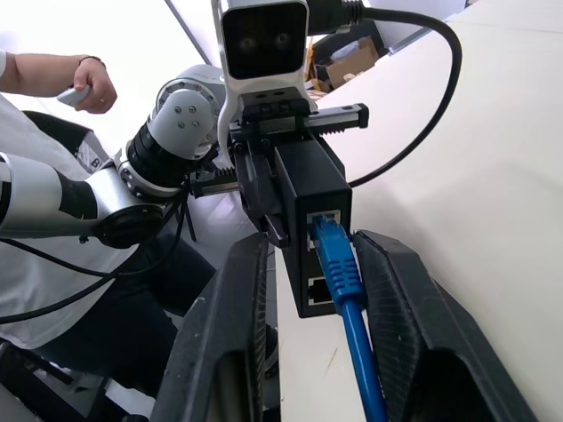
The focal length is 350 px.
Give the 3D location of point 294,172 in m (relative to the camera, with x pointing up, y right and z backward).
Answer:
(0.014, 0.005, -0.127)

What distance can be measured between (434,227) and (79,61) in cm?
72.9

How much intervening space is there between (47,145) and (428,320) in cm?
72.6

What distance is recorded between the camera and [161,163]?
0.292 m

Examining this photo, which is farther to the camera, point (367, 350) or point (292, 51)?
point (292, 51)

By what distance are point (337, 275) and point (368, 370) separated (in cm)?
2.4

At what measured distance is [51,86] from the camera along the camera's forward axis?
70.4 centimetres

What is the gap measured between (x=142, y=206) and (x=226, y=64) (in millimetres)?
195

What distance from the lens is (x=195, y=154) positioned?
0.289 metres

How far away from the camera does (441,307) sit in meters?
0.064

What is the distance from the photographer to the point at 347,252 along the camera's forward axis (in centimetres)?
9.8

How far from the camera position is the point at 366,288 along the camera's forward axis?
85 millimetres

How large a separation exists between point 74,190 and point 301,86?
22.5 cm

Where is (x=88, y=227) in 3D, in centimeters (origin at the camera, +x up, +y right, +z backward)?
(-1.5, -17.3, -30.9)

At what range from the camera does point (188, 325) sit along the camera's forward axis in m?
0.065

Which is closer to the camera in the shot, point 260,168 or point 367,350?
point 367,350

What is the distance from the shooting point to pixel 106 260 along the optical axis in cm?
61.7

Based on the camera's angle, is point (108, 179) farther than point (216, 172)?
Yes

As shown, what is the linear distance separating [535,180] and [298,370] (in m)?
0.230

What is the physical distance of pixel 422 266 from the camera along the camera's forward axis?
0.240ft

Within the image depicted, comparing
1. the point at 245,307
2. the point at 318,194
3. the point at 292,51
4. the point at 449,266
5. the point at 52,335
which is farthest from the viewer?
the point at 52,335

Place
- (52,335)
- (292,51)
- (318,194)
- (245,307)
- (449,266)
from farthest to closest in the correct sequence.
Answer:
(52,335), (449,266), (292,51), (318,194), (245,307)

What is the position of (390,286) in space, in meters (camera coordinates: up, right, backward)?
(-0.015, 0.021, -0.069)
